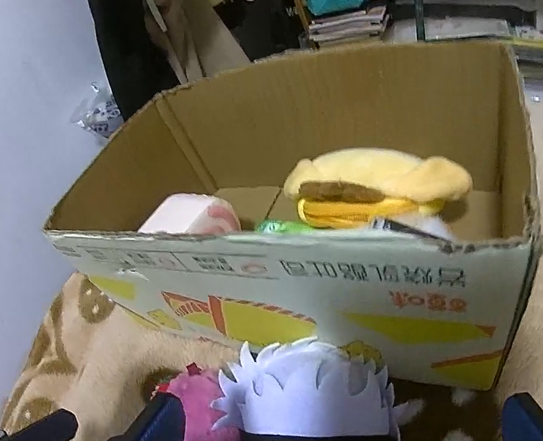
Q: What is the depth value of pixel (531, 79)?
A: 75.9 centimetres
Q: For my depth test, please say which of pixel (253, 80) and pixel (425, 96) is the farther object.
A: Pixel (253, 80)
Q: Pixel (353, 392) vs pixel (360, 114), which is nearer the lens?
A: Pixel (353, 392)
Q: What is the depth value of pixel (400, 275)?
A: 10.1 centimetres
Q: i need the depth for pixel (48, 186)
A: 99.1 centimetres
